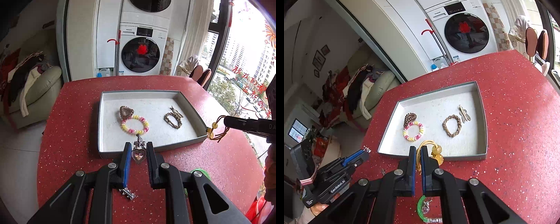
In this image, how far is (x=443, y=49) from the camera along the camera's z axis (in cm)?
108.9

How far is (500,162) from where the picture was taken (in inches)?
6.54

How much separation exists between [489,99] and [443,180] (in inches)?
11.17

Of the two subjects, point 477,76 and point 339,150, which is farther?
point 339,150

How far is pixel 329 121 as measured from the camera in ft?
8.310

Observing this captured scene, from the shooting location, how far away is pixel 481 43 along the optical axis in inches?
37.76

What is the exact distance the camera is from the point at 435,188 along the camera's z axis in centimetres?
5.8

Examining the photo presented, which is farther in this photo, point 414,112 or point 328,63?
point 328,63

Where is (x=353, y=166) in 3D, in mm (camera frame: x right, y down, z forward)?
(-127, 99, 164)

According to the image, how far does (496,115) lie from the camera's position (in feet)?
0.765

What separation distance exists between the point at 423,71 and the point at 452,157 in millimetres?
1083

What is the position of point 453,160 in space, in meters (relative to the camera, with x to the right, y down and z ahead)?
(0.066, 0.098, 0.212)

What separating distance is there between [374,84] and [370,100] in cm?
16.9

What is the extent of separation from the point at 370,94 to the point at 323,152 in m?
1.443

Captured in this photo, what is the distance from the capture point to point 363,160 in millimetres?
190

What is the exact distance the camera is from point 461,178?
18.9 cm

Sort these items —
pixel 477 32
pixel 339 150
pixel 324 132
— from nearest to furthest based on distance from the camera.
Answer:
1. pixel 477 32
2. pixel 339 150
3. pixel 324 132

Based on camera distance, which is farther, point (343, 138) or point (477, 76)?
point (343, 138)

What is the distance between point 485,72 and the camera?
1.126 ft

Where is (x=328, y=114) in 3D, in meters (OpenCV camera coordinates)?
(-2.859, 0.008, 2.651)

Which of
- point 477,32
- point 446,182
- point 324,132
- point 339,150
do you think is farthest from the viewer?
point 324,132

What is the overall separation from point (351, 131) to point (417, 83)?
2.012 metres
